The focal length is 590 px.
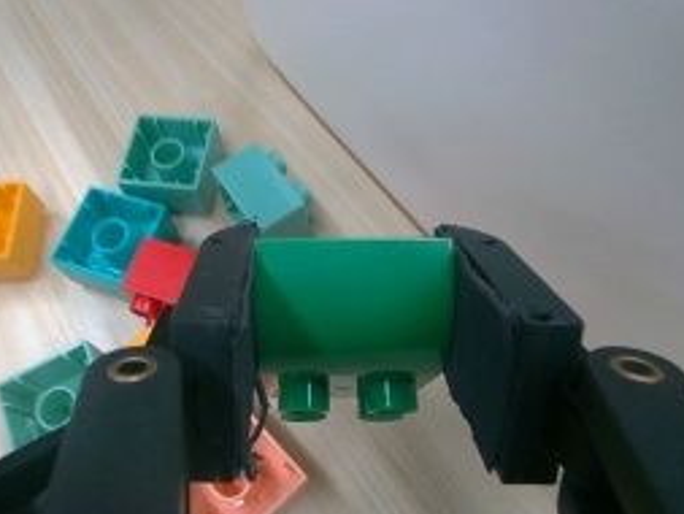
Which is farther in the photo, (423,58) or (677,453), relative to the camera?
(423,58)

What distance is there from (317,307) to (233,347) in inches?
0.77

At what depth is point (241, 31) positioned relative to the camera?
0.27 meters

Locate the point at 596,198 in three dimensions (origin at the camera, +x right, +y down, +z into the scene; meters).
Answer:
(0.050, -0.012, 0.119)

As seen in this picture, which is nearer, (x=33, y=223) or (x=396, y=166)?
(x=396, y=166)

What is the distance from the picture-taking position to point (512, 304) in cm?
7.4

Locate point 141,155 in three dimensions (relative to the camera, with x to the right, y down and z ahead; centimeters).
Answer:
(-7.8, -3.9, 22.0)

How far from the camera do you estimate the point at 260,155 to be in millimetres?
200

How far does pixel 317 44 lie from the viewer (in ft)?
0.62

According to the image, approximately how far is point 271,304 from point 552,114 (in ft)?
0.22

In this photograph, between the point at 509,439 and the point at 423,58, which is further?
the point at 423,58

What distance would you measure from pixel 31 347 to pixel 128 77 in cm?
12.8

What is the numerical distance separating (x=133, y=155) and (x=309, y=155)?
0.227ft

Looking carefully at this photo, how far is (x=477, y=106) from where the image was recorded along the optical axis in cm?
13.3

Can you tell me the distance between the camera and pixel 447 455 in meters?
0.19

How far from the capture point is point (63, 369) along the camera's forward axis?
187mm

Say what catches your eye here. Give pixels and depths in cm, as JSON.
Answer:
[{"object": "green block", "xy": [350, 307], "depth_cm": 8.4}]

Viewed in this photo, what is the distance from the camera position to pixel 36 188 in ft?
0.77
